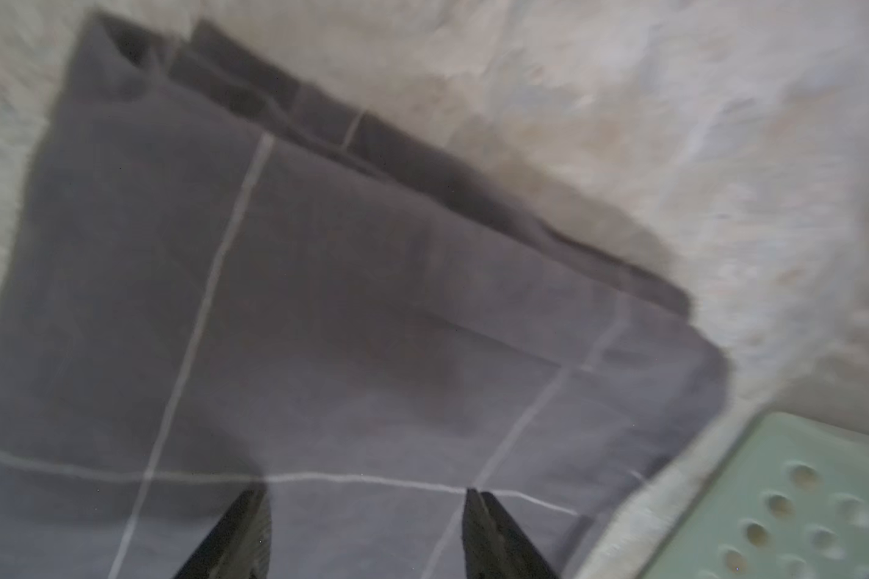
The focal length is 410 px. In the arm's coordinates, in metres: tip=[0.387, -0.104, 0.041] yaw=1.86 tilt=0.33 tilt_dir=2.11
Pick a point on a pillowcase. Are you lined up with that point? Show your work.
Pillowcase: at (307, 302)
Where the gripper would land: (357, 439)
Offset right in the picture ≈ -0.010 m
Offset up in the picture ≈ 0.039 m
Picture right, in the arm's axes = (cos(yaw), sin(yaw)) = (cos(1.86), sin(1.86)) = (-0.285, 0.958)
Picture up, in the arm's axes = (-sin(yaw), cos(yaw)) = (-0.958, -0.285)
Move = offset right × picture right + offset up × picture up = -0.010 × (-0.285, 0.958) + 0.039 × (-0.958, -0.285) = (-0.035, -0.021) m
Target = tip + move = (0.387, -0.104) + (-0.035, -0.021) = (0.352, -0.125) m
Length of the move = √((-0.035)² + (-0.021)²) = 0.041 m
Lined up (within 0.02 m)? 0.041 ≥ 0.02, so no
